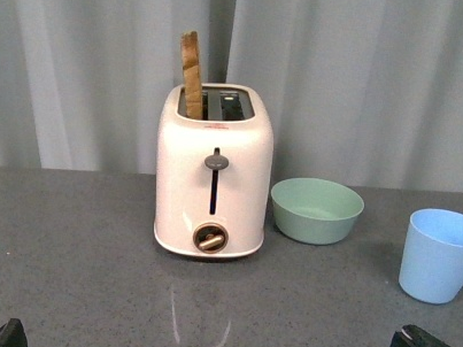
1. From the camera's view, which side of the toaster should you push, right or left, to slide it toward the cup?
Left
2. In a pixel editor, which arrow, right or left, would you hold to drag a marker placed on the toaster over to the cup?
Right
